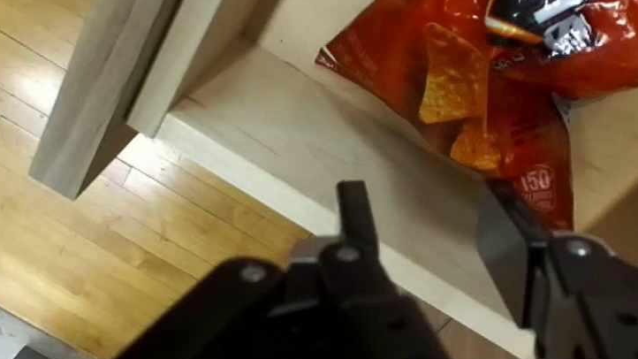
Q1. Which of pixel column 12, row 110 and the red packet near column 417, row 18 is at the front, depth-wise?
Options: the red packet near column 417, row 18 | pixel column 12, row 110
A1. the red packet near column 417, row 18

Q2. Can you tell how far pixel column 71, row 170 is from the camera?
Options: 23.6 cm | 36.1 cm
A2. 23.6 cm

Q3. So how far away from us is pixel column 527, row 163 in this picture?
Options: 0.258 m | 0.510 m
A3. 0.258 m

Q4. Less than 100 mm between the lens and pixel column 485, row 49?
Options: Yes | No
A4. No

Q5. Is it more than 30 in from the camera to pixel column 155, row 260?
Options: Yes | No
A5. Yes

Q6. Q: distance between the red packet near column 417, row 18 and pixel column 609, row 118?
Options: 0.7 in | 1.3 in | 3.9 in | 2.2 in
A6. 3.9 in

